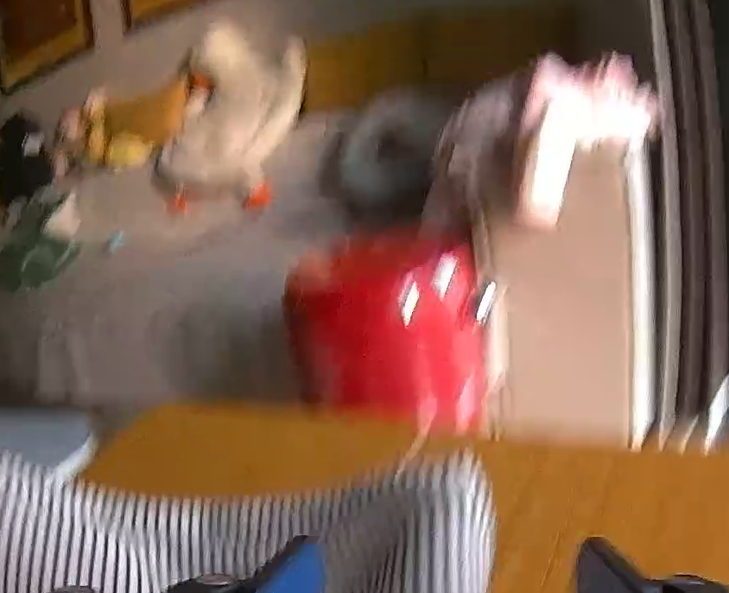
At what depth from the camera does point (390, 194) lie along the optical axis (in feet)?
5.013

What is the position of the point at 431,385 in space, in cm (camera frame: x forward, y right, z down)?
(77.9, 8.2, 10.9)

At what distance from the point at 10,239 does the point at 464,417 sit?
1984mm

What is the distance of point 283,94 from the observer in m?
1.777

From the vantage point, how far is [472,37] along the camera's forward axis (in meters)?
1.604

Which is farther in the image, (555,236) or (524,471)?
(555,236)

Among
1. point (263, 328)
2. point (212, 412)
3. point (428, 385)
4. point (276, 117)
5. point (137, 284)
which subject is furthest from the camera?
point (276, 117)

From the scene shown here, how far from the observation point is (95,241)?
83.89 inches

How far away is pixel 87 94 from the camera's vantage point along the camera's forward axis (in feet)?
7.498

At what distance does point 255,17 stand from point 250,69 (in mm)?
188

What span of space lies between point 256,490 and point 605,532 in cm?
22.8

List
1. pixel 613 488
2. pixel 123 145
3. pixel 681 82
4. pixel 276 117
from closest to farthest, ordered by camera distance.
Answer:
pixel 613 488 < pixel 681 82 < pixel 276 117 < pixel 123 145

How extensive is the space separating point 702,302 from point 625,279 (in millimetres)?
273

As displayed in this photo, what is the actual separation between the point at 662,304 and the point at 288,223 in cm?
99.7

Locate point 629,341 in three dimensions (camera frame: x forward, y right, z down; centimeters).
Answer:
(89.3, 39.0, 6.0)

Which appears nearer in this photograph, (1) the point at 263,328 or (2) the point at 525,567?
(2) the point at 525,567

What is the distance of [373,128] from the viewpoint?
1531mm

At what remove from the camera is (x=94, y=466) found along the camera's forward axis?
49.1cm

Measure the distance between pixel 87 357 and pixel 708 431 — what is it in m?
1.369

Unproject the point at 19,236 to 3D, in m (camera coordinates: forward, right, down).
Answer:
(2.076, -1.244, -0.256)

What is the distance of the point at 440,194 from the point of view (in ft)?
3.521

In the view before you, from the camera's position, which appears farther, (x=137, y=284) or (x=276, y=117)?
(x=276, y=117)

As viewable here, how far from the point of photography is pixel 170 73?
2095 millimetres
